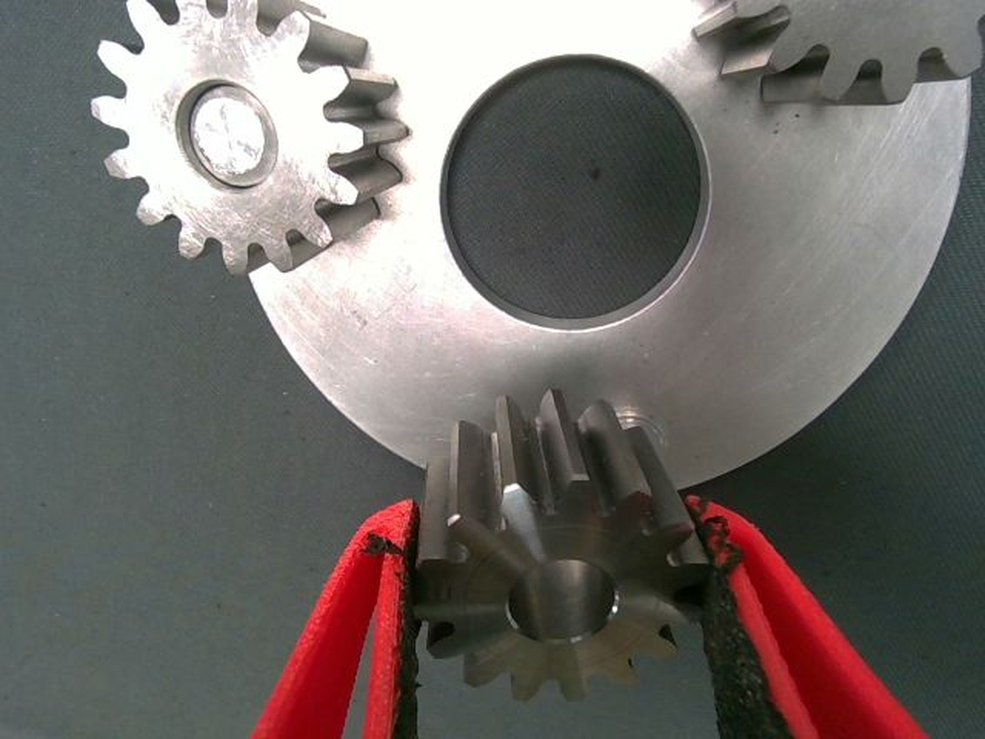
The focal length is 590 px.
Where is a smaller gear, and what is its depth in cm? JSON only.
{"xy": [562, 561], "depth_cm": 8.1}
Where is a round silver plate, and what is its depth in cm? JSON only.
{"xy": [802, 270], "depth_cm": 12.0}
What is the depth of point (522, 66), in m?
0.112
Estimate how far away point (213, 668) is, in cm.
18.8
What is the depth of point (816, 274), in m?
0.120
